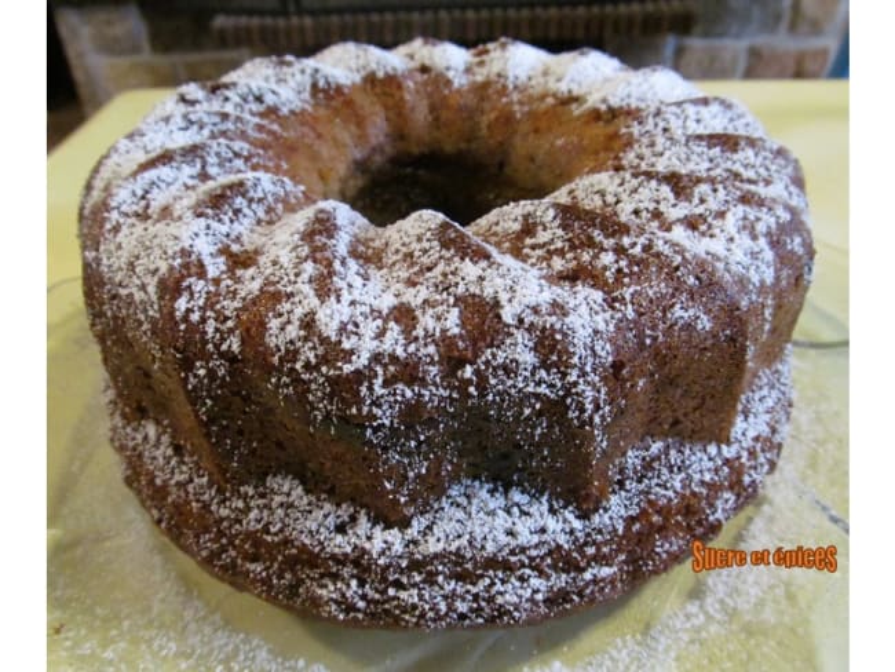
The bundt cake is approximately 230 mm in width.
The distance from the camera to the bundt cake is 378 mm.
